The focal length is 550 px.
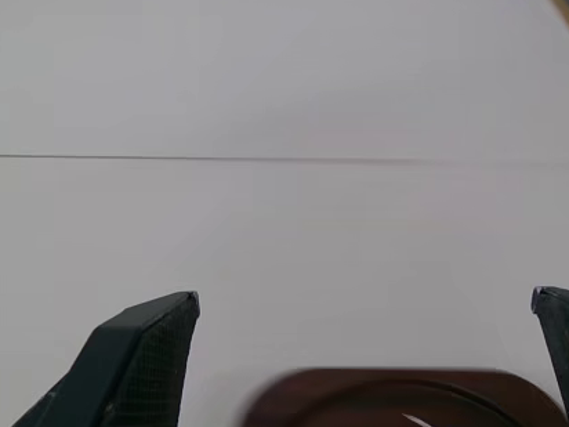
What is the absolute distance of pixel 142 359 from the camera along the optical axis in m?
0.072

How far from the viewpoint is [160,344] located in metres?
0.079

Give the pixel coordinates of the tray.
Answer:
[319,426]

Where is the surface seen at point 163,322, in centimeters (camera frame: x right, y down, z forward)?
(-1.8, 1.6, 8.1)

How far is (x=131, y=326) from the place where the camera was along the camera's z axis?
76 millimetres

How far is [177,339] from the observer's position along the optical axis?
0.087 metres

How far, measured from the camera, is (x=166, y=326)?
0.269ft

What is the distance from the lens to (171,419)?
0.082m

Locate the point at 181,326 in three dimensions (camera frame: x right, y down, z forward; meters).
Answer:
(-0.017, 0.019, 0.090)

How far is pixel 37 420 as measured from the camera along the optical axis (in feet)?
0.202

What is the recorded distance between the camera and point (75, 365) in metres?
0.069
